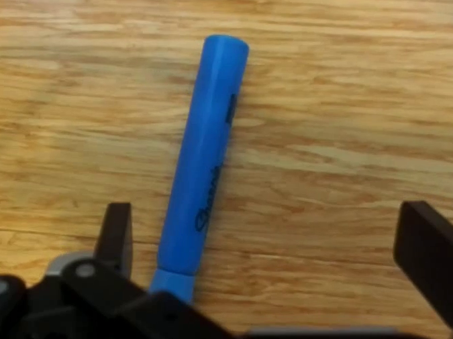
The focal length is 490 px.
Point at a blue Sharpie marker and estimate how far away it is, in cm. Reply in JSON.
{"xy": [200, 159], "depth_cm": 18.3}
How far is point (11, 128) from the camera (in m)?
0.214
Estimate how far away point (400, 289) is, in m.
0.184
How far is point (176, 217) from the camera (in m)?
0.183
